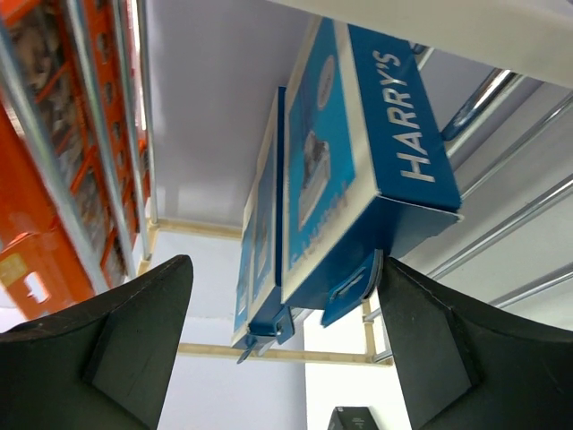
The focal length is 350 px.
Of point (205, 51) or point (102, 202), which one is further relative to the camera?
point (205, 51)

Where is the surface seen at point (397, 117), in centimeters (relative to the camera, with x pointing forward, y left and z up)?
(13.7, -4.4, 3.7)

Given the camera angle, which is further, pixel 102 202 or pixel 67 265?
pixel 102 202

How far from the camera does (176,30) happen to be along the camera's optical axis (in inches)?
11.31

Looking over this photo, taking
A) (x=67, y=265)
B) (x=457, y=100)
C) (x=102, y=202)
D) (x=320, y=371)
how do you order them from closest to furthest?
(x=67, y=265), (x=102, y=202), (x=457, y=100), (x=320, y=371)

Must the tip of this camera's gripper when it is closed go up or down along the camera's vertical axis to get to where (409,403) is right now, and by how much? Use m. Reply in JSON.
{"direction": "down", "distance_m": 0.040}

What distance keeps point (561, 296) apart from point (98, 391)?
1.061 ft

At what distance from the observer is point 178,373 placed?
78.6 centimetres

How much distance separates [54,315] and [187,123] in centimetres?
31.4

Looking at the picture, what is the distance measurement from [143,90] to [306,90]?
171 mm

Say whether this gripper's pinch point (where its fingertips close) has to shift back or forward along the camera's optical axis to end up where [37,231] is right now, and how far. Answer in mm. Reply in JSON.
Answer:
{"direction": "forward", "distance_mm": 31}

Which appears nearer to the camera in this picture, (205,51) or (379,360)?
(205,51)

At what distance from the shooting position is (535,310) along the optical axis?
0.290m

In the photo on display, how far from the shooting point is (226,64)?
0.315m

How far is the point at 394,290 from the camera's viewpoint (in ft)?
0.402

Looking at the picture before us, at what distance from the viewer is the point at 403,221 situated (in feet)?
0.396

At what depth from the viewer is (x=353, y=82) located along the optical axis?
151 millimetres

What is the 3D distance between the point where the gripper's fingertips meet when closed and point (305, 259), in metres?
0.026

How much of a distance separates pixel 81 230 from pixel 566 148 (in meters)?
0.360

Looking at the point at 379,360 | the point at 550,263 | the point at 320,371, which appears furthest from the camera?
the point at 320,371

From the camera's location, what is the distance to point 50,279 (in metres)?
0.218

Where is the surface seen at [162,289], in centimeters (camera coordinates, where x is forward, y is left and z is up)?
(11.6, 4.0, -2.5)

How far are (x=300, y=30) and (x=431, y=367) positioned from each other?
10.87 inches

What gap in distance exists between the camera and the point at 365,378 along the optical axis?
54.5 centimetres

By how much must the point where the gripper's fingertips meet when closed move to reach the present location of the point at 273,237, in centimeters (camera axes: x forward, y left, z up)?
(10.3, 0.5, 0.2)

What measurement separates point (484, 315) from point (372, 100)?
0.092 m

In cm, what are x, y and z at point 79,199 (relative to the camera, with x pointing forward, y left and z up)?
(21.4, 12.6, 0.9)
